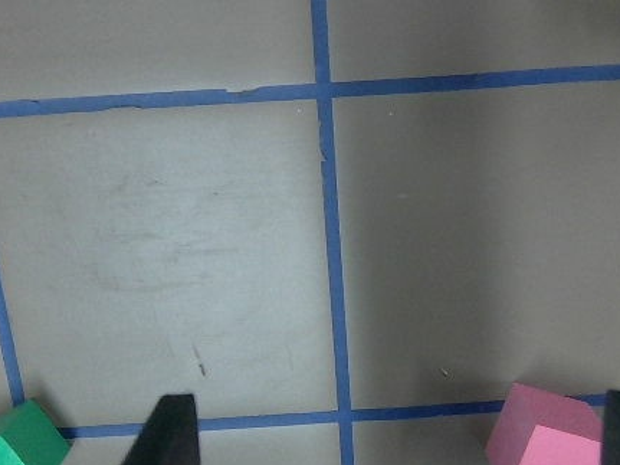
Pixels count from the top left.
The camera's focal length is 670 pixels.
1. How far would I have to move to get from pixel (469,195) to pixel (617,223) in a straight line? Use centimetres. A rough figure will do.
~11 centimetres
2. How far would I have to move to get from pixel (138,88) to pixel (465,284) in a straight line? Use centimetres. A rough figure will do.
~26 centimetres
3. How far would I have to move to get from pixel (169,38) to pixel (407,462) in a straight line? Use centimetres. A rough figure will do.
~35 centimetres
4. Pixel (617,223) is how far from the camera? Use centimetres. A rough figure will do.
Looks like 46 centimetres.
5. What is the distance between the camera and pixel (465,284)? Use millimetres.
That's 472 millimetres.
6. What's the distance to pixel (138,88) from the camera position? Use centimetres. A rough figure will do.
I'd estimate 45 centimetres.
